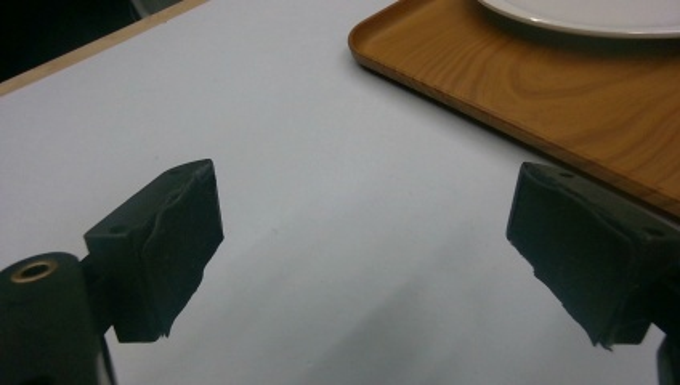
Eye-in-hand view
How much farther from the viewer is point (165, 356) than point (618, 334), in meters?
0.065
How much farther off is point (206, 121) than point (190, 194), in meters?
0.147
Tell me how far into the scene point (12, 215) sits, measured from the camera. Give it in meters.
0.199
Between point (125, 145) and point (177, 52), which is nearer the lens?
point (125, 145)
